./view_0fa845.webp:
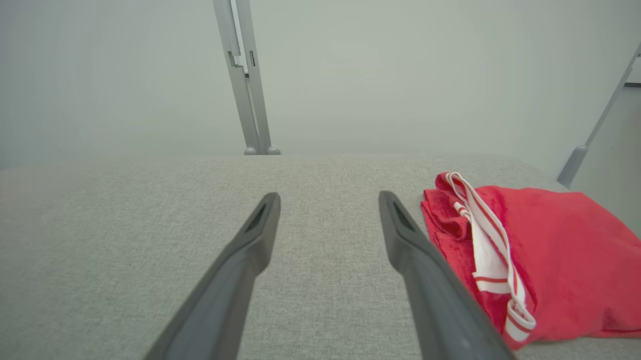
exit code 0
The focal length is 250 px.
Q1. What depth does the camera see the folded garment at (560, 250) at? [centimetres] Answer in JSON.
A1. {"result_cm": 21.2}

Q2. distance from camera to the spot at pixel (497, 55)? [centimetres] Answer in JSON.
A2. {"result_cm": 59.4}

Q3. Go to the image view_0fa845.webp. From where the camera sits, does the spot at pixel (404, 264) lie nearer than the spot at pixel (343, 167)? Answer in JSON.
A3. {"result": true}

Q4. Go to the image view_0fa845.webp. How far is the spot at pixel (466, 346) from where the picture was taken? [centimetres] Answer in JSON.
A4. {"result_cm": 5.3}

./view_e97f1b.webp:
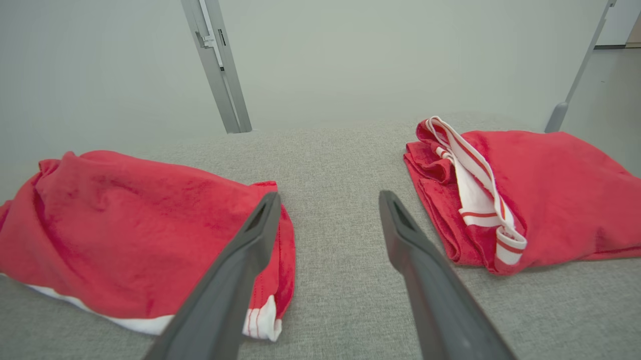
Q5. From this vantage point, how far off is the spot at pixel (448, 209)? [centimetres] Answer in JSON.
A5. {"result_cm": 21.3}

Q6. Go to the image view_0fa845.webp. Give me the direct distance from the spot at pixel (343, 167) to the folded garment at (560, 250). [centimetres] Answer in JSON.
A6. {"result_cm": 26.5}

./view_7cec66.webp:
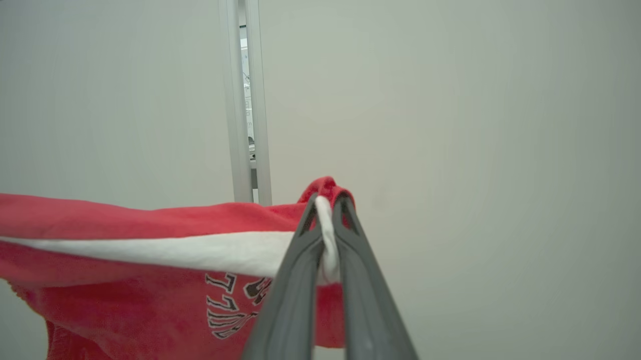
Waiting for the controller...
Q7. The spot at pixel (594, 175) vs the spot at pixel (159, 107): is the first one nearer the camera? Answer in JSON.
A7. {"result": true}

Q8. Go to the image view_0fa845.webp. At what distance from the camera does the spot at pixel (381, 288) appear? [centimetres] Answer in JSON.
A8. {"result_cm": 21.4}

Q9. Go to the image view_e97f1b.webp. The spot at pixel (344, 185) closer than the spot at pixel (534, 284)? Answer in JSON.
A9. {"result": false}

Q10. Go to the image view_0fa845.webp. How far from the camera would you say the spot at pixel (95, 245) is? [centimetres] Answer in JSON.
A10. {"result_cm": 26.0}

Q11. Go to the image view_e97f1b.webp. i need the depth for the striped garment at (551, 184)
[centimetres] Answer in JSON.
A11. {"result_cm": 20.7}

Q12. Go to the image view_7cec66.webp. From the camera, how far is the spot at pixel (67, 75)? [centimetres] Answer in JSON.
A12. {"result_cm": 60.6}

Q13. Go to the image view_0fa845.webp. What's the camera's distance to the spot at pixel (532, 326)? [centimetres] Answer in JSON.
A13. {"result_cm": 14.9}

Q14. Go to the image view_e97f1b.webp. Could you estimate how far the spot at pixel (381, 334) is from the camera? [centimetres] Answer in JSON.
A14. {"result_cm": 15.0}

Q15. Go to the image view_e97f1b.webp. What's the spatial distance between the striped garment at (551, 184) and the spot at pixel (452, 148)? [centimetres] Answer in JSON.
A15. {"result_cm": 8.6}

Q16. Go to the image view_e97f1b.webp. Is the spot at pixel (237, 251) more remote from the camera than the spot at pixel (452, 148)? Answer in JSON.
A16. {"result": false}

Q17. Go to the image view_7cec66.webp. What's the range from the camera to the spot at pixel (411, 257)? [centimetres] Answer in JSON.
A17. {"result_cm": 50.4}

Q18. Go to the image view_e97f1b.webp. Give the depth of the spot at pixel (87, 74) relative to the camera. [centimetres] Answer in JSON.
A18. {"result_cm": 62.1}

